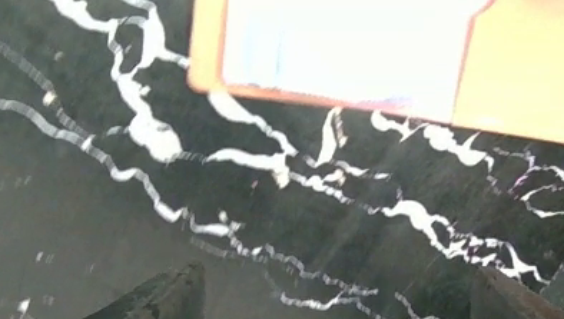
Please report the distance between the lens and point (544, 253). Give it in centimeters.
It's 27 cm away.
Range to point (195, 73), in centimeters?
It's about 23 cm away.
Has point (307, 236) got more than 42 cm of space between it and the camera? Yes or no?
no
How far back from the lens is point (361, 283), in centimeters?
It's roughly 26 cm from the lens.
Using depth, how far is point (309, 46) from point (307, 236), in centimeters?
Best guess: 8 cm.
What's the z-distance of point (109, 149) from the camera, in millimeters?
About 235 mm from the camera.
